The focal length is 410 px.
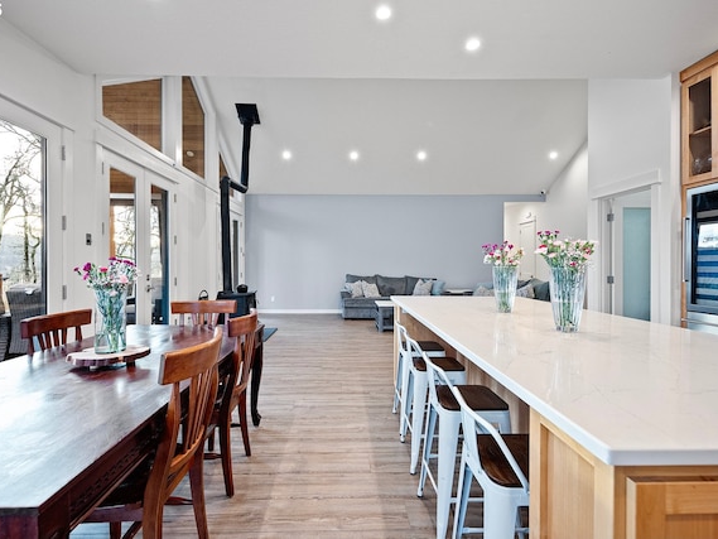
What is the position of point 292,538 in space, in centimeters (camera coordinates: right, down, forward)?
(-29, 117, 177)

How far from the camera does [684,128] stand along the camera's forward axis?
325cm

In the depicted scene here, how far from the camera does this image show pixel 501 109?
7.02 meters

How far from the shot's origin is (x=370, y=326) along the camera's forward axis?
24.6 feet

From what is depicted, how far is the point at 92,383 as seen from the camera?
58.0 inches

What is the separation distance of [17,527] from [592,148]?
539 centimetres

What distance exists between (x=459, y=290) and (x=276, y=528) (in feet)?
25.1

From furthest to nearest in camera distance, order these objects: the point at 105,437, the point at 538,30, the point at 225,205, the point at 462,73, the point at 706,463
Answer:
the point at 225,205 > the point at 462,73 > the point at 538,30 > the point at 105,437 > the point at 706,463

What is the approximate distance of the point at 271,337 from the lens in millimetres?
6348

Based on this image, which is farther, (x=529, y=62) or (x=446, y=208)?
(x=446, y=208)

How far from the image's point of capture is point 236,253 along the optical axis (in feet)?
27.8

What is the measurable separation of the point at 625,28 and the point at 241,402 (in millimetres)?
3374

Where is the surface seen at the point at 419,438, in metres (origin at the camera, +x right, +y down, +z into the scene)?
(0.32, 0.90, 2.19)

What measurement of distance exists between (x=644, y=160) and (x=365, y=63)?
2.64m

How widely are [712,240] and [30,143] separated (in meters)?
4.73

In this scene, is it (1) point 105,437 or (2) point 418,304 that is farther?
(2) point 418,304

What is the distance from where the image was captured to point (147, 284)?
14.7 ft

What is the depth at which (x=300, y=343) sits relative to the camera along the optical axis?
588 centimetres

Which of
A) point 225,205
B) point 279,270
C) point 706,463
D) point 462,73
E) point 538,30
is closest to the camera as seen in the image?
point 706,463

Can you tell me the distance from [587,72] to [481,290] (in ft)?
18.4

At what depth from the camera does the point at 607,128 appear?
4353 mm

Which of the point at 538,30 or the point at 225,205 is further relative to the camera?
the point at 225,205

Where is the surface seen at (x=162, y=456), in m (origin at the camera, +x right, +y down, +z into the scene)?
(-0.59, 0.56, 1.21)
